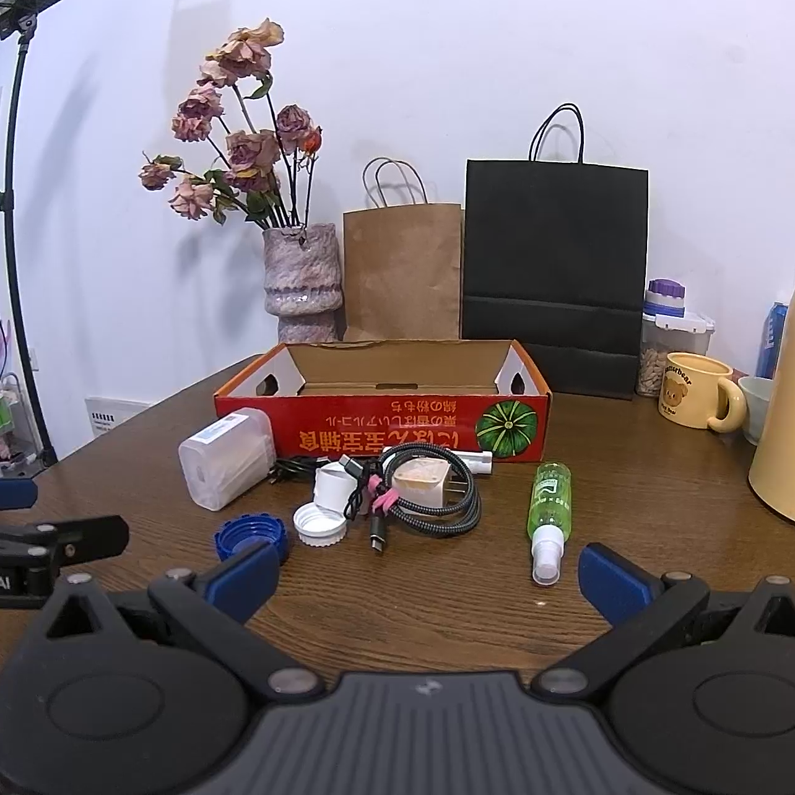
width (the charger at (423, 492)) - 4.1 centimeters
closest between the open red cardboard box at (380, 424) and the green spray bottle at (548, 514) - the green spray bottle
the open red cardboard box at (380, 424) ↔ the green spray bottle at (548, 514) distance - 18.6 centimeters
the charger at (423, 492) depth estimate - 35.8 centimeters
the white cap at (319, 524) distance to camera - 32.9 centimeters
